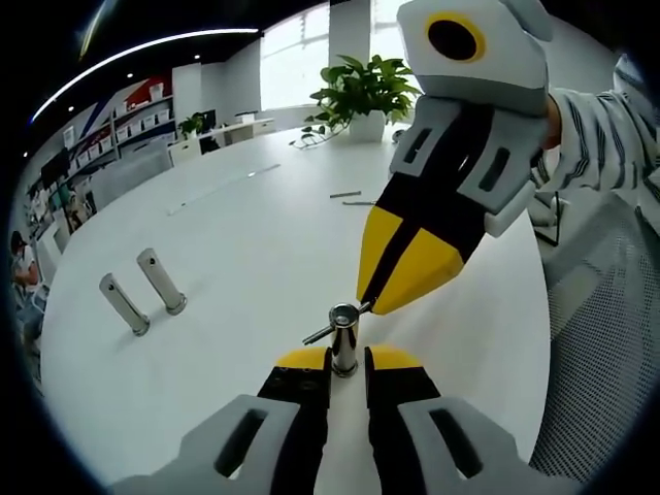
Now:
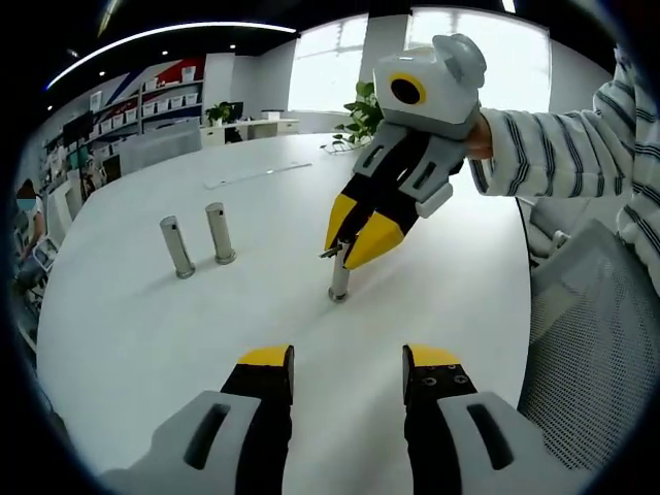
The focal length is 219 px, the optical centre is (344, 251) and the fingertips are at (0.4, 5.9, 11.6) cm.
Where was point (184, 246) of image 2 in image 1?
[130, 303]
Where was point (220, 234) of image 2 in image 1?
[160, 283]
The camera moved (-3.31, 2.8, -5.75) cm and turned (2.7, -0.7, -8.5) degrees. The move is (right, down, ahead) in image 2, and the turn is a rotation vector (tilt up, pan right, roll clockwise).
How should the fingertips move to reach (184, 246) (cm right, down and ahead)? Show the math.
Match in image 1: (130, 303)
Lens distortion: too large to triangulate
Estimated depth ≈ 18.1 cm
Right of the camera ≈ -16.5 cm
Down from the camera ≈ -0.5 cm
Offset = (right, down, depth) - fingertips = (-16.5, -0.5, 18.1) - (0.4, 5.9, 11.6) = (-16.9, -6.4, 6.5) cm
Would closing now pinch that exact spot? no
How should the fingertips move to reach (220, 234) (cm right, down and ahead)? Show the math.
Match in image 1: (160, 283)
Lens distortion: too large to triangulate
Estimated depth ≈ 19.6 cm
Right of the camera ≈ -12.6 cm
Down from the camera ≈ -1.7 cm
Offset = (right, down, depth) - fingertips = (-12.6, -1.7, 19.6) - (0.4, 5.9, 11.6) = (-13.0, -7.6, 8.0) cm
Would closing now pinch that exact spot? no
